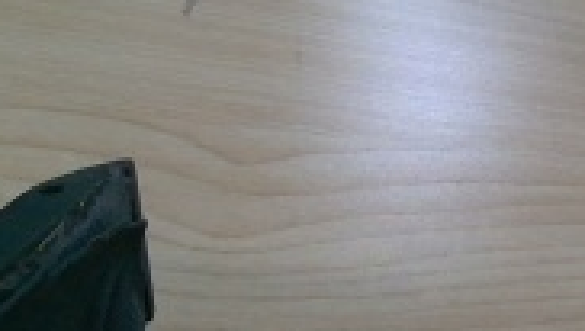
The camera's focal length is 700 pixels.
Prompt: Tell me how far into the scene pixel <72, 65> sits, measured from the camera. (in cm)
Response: 20.4 cm

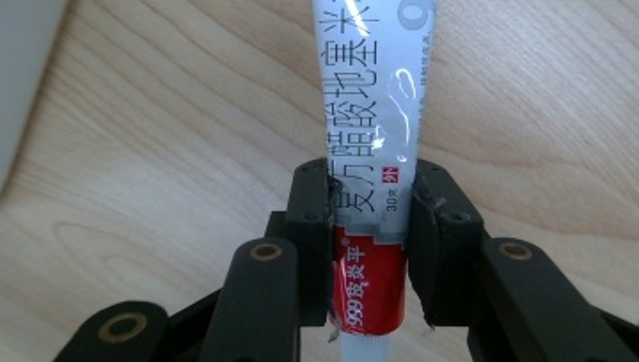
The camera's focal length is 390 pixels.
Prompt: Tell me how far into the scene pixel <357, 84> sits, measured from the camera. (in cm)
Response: 8.0 cm

